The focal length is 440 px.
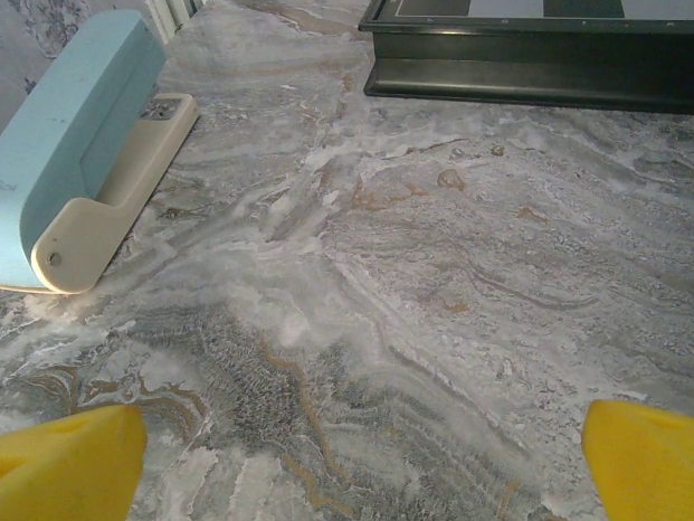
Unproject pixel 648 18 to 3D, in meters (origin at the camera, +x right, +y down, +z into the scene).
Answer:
(0.154, -0.123, 0.219)

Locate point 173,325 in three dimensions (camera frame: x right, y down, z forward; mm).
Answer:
(-73, 28, 186)

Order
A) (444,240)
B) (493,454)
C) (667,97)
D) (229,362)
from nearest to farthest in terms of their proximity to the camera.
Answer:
1. (493,454)
2. (229,362)
3. (444,240)
4. (667,97)

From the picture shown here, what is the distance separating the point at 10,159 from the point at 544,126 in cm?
25.6

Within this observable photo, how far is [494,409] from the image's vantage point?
0.491 ft

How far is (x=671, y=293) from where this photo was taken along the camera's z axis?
0.169 metres

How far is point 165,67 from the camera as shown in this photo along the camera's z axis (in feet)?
1.083

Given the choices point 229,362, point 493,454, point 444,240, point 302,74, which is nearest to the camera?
point 493,454

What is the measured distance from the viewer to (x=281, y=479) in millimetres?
144

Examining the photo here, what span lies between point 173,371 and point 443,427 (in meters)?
0.105

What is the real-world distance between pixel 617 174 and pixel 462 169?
0.075 meters

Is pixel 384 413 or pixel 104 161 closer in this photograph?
pixel 384 413

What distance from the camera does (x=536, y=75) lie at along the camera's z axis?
0.242 m

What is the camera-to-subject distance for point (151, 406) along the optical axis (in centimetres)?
16.5

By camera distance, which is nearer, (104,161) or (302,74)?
(104,161)

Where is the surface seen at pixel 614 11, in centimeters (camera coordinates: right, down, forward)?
(14.1, -13.2, 22.8)

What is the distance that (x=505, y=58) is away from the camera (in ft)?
0.785

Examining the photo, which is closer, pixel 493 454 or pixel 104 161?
pixel 493 454

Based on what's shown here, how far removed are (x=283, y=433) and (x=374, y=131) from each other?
0.565ft

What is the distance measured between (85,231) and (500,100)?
231 millimetres

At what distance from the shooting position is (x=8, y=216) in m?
0.170

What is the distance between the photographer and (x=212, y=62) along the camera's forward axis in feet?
1.072

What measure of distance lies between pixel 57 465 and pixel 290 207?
165mm
